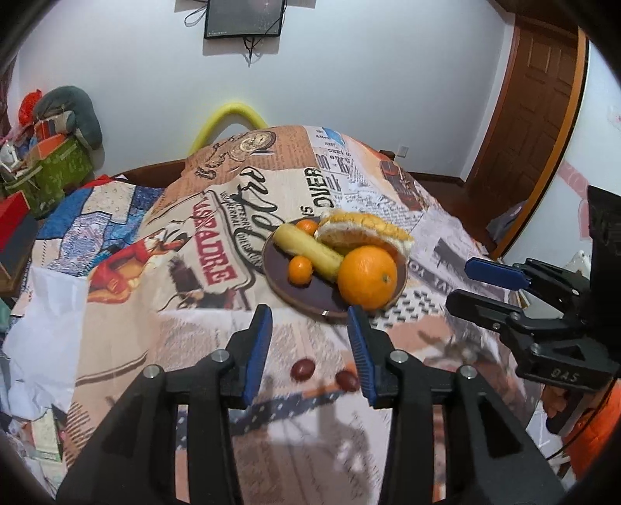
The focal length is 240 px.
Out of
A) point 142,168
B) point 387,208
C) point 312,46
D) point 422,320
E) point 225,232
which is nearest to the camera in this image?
point 422,320

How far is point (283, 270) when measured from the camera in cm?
29.6

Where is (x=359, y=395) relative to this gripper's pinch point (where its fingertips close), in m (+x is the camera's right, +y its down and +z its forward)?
(0.046, 0.103, 0.065)

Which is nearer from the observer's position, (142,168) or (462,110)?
(142,168)

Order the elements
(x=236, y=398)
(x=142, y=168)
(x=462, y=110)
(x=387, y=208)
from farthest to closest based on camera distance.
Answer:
(x=462, y=110) → (x=142, y=168) → (x=387, y=208) → (x=236, y=398)

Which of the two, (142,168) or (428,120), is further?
(428,120)

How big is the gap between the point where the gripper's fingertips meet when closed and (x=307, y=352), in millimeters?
118

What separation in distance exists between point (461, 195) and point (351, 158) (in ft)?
6.21

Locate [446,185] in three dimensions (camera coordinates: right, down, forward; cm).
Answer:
(132.2, -64.3, 200.3)

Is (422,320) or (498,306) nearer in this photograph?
(498,306)

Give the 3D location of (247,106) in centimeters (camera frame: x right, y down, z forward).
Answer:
(-36.7, -82.7, 115.5)

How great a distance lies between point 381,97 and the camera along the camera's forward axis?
1309mm

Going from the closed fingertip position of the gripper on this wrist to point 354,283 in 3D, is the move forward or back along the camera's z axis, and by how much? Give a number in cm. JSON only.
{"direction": "forward", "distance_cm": 9.6}

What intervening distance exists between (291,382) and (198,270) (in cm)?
17.1

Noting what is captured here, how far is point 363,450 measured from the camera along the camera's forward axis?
150 millimetres

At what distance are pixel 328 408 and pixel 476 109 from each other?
2393 millimetres

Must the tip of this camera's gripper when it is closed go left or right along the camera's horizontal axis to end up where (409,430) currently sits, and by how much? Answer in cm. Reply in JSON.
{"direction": "right", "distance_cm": 2.5}

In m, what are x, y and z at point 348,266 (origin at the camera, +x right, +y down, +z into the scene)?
(0.037, 0.015, 0.235)

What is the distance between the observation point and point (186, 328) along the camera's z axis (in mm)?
212

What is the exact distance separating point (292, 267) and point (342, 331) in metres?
0.09

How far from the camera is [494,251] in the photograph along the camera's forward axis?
3.821 ft

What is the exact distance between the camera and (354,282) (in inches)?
8.92

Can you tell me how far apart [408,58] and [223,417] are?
5.960ft

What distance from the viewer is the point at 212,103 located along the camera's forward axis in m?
1.07

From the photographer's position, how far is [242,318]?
0.782 ft

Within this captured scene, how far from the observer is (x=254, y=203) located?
1.335 feet

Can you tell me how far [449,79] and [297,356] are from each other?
6.703ft
